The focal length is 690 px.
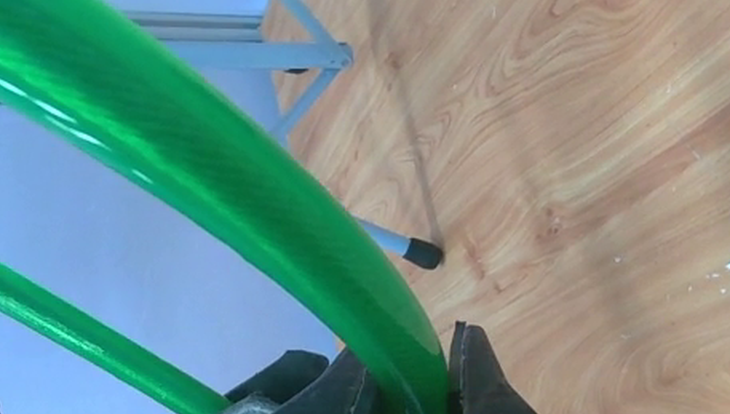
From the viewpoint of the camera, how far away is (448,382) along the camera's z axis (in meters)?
0.105

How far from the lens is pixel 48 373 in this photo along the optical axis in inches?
27.63

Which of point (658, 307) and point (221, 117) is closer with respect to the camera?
point (221, 117)

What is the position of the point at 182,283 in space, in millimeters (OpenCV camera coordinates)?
(-198, 86, 775)

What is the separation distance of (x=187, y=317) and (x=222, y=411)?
0.581 meters

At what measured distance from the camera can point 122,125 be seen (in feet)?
0.229

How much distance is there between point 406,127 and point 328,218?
0.465 metres

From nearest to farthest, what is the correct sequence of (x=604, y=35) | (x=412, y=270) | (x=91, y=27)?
(x=91, y=27) < (x=604, y=35) < (x=412, y=270)

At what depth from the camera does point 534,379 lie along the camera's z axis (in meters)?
0.412

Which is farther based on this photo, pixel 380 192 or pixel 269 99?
pixel 269 99

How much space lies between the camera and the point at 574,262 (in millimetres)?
369

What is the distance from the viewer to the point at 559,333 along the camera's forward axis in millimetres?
386

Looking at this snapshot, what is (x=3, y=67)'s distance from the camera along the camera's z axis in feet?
0.216

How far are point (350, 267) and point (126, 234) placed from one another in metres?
0.738

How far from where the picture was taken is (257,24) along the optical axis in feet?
2.956

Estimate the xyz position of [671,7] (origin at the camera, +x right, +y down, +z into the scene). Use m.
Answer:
(0.135, -0.088, 0.295)

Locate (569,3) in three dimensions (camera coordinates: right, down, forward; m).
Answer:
(0.108, -0.106, 0.358)

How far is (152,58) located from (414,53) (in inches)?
18.30

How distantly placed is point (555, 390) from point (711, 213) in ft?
0.523

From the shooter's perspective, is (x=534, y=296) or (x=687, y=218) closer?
(x=687, y=218)

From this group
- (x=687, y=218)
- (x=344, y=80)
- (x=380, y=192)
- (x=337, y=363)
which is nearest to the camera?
(x=337, y=363)

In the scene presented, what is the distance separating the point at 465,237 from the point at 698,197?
203mm

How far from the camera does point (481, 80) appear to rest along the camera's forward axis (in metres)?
0.441
